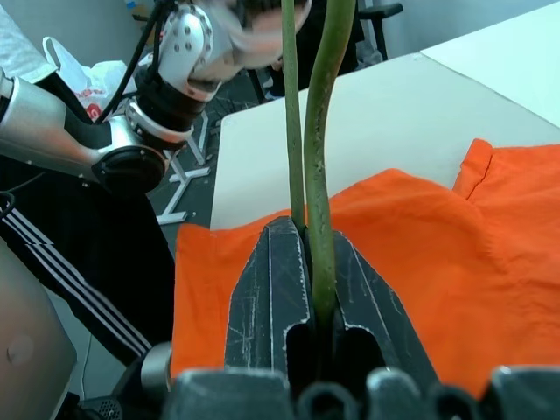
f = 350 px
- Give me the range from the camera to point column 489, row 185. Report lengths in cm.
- 30.2 cm
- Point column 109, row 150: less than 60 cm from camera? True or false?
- true
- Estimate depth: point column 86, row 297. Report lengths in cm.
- 66.2 cm
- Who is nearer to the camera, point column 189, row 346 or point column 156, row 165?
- point column 189, row 346
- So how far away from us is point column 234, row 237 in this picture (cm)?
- 35.0 cm
